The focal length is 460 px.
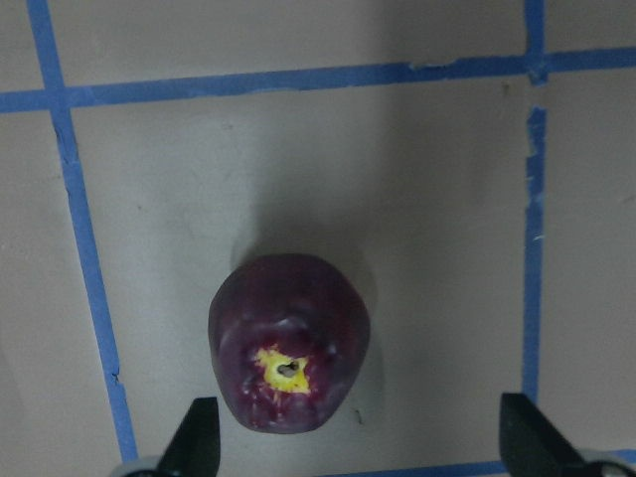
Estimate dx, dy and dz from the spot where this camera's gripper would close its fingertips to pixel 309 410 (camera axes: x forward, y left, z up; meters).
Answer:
(0.025, 0.017, -0.011)

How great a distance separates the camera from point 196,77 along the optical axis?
225mm

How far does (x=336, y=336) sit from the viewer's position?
0.621 feet

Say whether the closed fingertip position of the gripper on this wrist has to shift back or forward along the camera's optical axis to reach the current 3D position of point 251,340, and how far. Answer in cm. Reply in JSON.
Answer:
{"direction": "forward", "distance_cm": 2.1}

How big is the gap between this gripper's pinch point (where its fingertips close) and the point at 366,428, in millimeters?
131

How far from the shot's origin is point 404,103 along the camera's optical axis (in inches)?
9.08

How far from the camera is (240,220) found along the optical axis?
9.58 inches

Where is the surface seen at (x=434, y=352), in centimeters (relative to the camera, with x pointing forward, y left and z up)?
(26.6, -6.6, -6.5)

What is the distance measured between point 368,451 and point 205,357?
0.115 meters

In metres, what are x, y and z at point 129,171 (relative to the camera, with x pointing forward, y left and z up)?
(0.235, 0.097, 0.035)

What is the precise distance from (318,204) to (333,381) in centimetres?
9.4

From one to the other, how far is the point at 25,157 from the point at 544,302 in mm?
287

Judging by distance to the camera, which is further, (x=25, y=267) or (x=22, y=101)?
(x=25, y=267)

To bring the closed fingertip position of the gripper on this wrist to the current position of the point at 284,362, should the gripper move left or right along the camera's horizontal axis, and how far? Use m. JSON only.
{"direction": "left", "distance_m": 0.027}

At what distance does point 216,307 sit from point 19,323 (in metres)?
0.132

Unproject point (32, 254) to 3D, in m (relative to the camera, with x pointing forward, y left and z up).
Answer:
(0.244, 0.153, -0.008)

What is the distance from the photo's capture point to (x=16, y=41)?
0.716 feet

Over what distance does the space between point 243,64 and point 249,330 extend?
129mm

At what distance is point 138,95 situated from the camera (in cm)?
22.6

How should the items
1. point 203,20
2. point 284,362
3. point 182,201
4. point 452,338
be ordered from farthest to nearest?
point 452,338 → point 182,201 → point 203,20 → point 284,362

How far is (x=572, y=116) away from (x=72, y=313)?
0.936 ft

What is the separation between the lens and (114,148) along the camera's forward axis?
0.761 ft

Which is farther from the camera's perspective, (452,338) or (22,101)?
(452,338)

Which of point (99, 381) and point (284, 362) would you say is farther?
point (99, 381)

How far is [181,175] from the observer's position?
0.236 metres

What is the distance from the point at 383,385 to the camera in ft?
0.887

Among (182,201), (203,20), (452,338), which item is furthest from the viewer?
(452,338)
